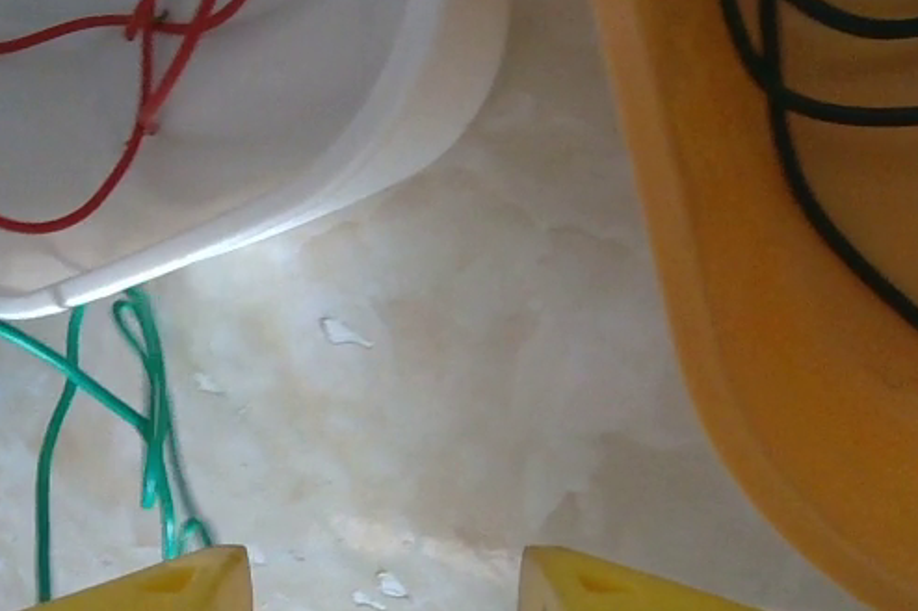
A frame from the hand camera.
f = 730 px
Q1. If the robot was trying to centre the orange tray at x=840, y=418, did its aim overshoot to the left?
A1. yes

Q2. To keep a napkin apart from the orange tray at x=840, y=418, which side of the photo, right or left, should it be placed on?
A2. left

